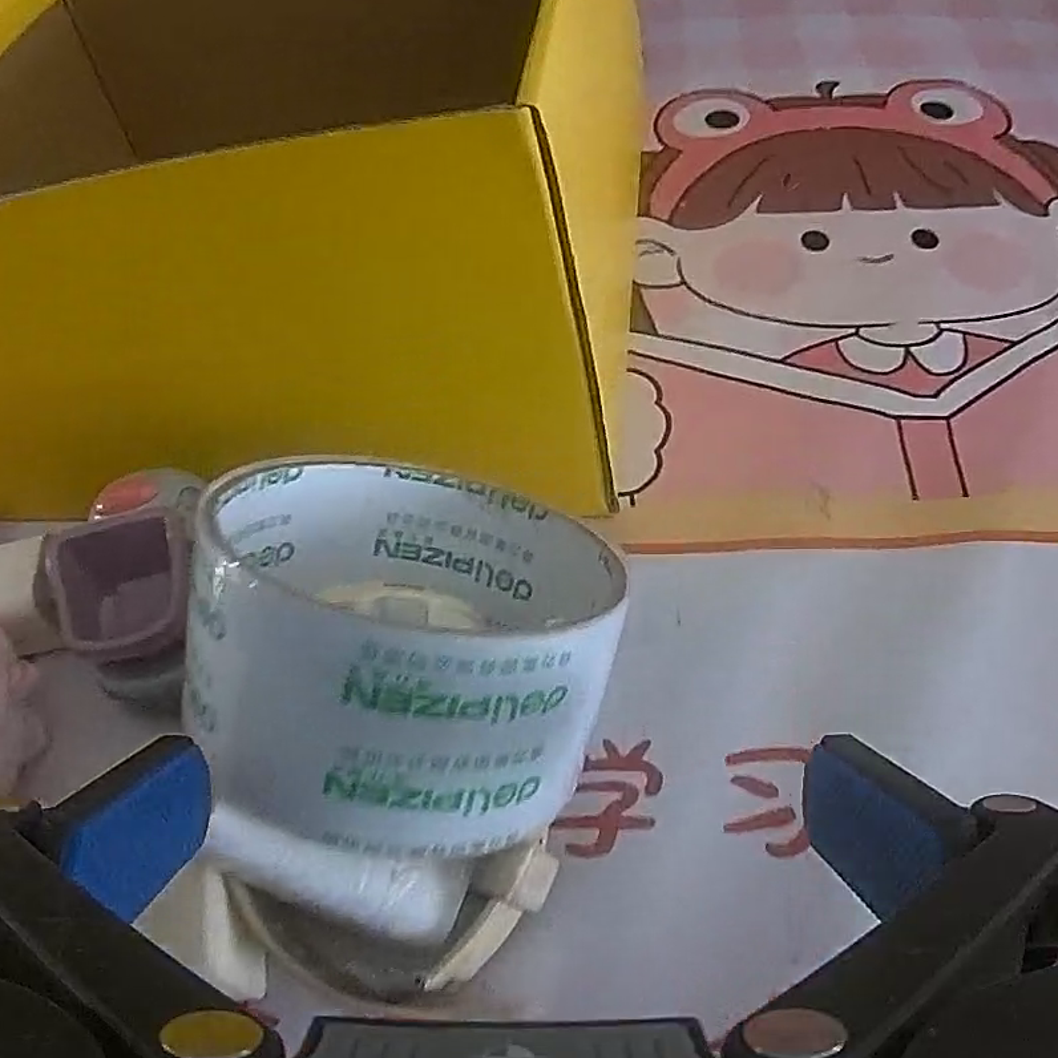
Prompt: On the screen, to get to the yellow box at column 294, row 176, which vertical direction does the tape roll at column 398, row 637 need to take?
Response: up

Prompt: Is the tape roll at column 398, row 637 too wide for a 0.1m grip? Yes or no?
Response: No

